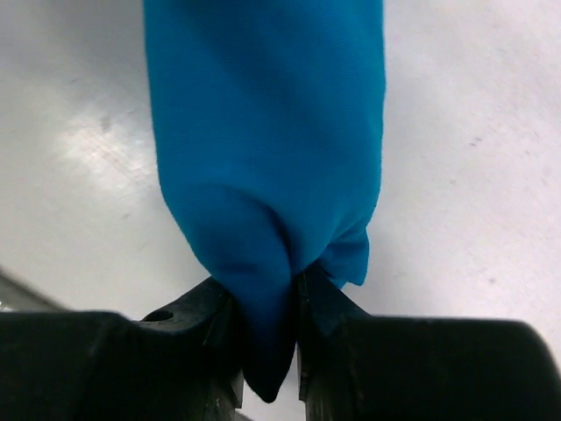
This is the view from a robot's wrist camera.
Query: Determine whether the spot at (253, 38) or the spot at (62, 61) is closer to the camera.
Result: the spot at (253, 38)
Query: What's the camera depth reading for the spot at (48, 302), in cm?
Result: 15.3 cm
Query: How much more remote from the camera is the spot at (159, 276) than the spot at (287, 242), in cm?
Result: 4.8 cm
